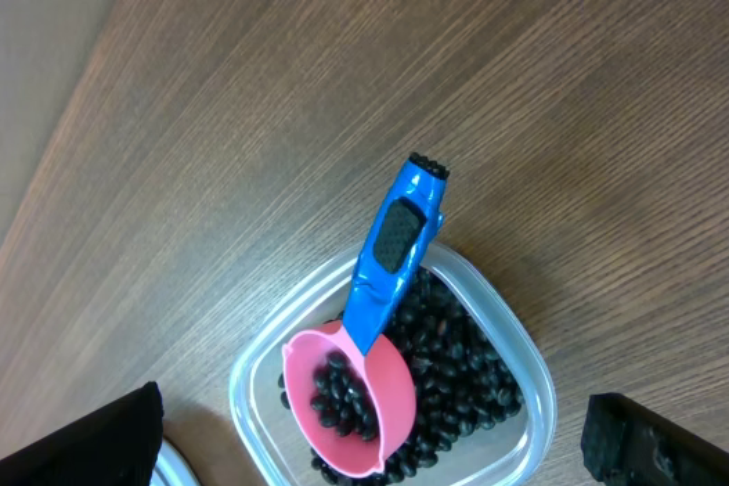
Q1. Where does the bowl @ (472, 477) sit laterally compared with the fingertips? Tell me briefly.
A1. My estimate is 0.040 meters right.

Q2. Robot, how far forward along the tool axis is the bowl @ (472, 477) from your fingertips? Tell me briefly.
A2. Approx. 0.062 meters.

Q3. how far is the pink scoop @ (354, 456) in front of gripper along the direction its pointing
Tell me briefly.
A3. Roughly 0.092 meters ahead of the tips.

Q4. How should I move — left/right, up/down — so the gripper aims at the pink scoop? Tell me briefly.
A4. Slide 0.013 meters left and 0.120 meters down.

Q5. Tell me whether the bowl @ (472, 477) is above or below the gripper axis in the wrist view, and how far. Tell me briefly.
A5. Go 0.098 meters down.

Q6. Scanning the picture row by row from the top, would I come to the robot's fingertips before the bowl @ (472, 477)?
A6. Yes.

